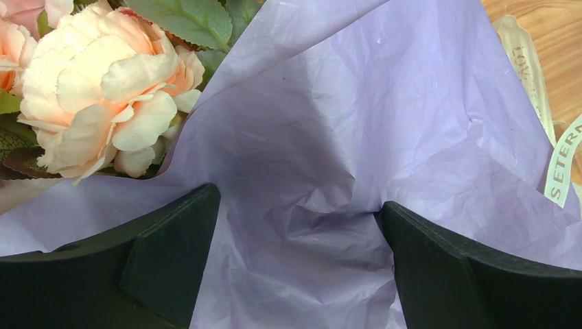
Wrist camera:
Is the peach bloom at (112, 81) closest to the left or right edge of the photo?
left
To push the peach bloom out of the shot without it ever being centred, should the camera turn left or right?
right
